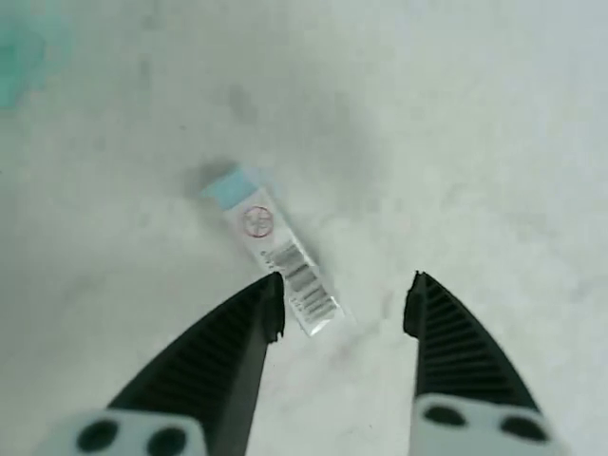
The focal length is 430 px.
Distance (pixel x=460, y=237, the printed label at x=274, y=252) (inches): 3
the printed label at x=274, y=252 range from camera (inches): 6
estimated depth of pixel x=506, y=29 (inches): 6
